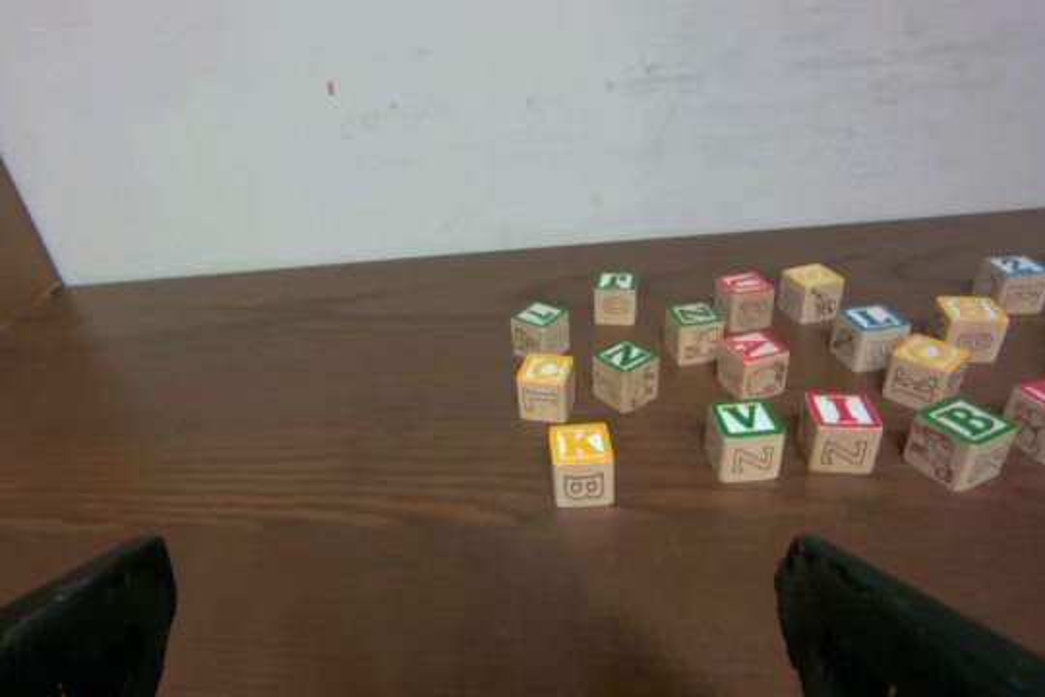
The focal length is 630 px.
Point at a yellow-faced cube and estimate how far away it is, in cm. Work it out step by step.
Location: (583, 455)
Edge pixels: (580, 424), (585, 507)
Span in the image = √((585 - 580)² + (507 - 424)²) = 83 px
Real span ≈ 4.2 cm
Depth = focal length × real span / span in the image = 630 × 4.2 / 83 = 31.9 cm
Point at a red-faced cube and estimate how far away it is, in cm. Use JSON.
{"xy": [755, 359], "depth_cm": 36.3}
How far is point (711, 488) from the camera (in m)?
0.322
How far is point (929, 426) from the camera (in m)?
0.303
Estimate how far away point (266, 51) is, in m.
0.545
